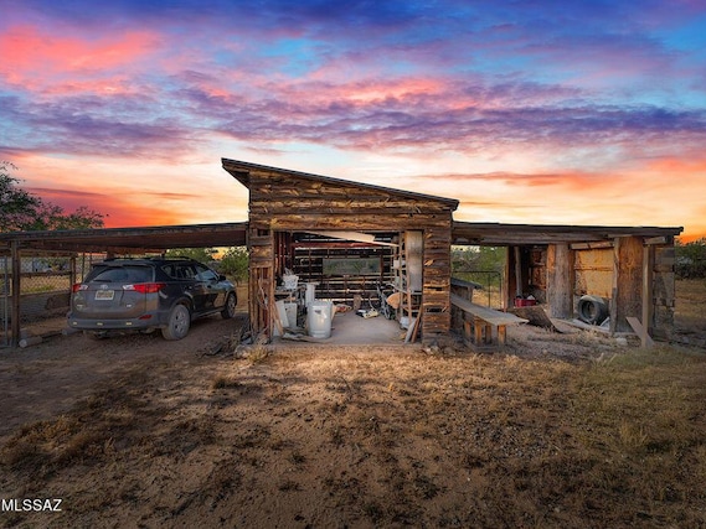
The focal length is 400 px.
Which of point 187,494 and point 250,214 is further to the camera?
point 250,214

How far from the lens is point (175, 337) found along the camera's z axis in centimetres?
999

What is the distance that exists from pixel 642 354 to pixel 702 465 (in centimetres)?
584

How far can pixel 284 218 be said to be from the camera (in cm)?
946

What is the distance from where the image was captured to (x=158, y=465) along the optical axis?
4.09 m

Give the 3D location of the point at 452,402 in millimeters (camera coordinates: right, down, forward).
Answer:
(1469, 2045, 6009)

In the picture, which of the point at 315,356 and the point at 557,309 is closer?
the point at 315,356

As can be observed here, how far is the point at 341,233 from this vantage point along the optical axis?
1014cm

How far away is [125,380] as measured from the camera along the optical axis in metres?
6.87

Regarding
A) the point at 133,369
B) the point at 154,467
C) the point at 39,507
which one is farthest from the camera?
the point at 133,369

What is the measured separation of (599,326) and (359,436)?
34.9 ft

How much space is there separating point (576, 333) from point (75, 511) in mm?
12324

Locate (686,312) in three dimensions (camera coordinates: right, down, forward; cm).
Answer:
(1285, 186, 1578)

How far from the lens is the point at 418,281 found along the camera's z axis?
33.2ft

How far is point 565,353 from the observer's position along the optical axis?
31.0 ft

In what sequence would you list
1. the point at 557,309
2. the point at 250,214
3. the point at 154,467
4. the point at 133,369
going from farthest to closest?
the point at 557,309 → the point at 250,214 → the point at 133,369 → the point at 154,467

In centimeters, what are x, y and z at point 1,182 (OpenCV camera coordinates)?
(-1487, -347, 1673)

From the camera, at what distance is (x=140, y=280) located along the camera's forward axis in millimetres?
9011

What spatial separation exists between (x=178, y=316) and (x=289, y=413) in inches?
226

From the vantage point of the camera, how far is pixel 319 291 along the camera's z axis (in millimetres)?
16709

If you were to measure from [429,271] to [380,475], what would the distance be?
250 inches

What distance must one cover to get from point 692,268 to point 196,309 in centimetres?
2664

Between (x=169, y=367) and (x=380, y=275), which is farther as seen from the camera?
(x=380, y=275)
